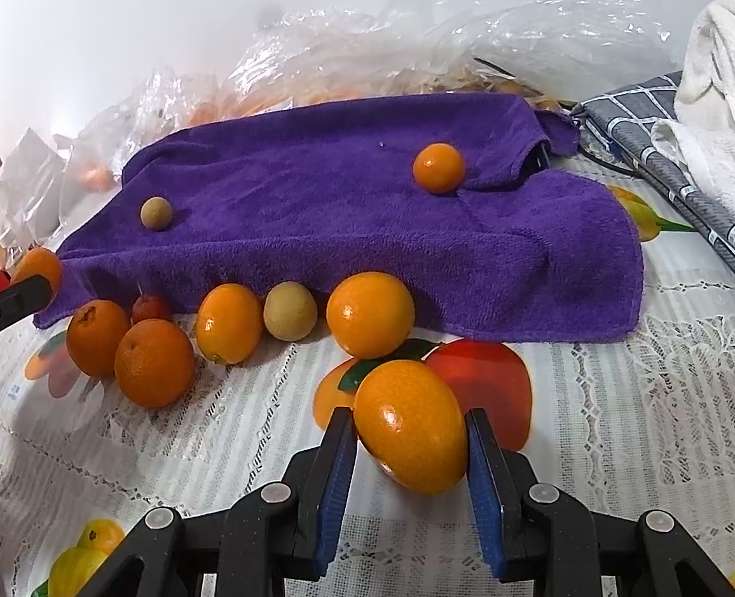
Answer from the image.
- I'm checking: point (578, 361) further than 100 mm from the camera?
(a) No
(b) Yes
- (b) Yes
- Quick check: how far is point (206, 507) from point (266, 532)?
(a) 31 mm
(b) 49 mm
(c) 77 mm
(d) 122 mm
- (c) 77 mm
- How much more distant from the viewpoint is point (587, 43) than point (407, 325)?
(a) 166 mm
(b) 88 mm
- (b) 88 mm
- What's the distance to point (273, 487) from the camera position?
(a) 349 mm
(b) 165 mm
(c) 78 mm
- (c) 78 mm
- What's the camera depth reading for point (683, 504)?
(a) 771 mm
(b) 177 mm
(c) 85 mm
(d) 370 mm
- (c) 85 mm
